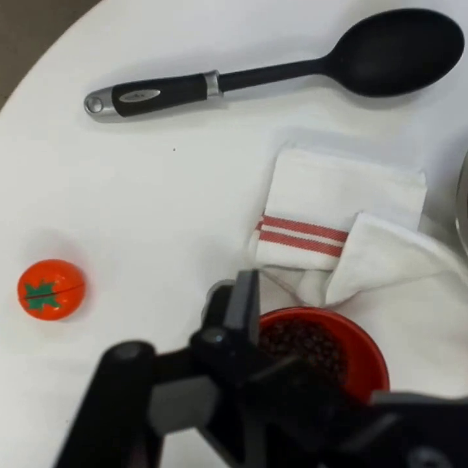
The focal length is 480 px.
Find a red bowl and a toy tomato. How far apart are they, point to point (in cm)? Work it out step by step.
Red bowl: at (368, 377), depth ≈ 46.9 cm
Toy tomato: at (51, 285), depth ≈ 44.9 cm
Gap across the image ≈ 31.5 cm
Depth gap = 46.9 - 44.9 = 2.0 cm
Distance = sqrt(gap across the image^2 + depth gap^2) = sqrt(31.5^2 + 2.0^2) = 31.6 cm
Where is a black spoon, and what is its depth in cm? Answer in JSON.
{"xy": [397, 51], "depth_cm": 41.7}
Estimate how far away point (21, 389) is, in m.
0.508
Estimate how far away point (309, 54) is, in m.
0.446
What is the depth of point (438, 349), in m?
0.496
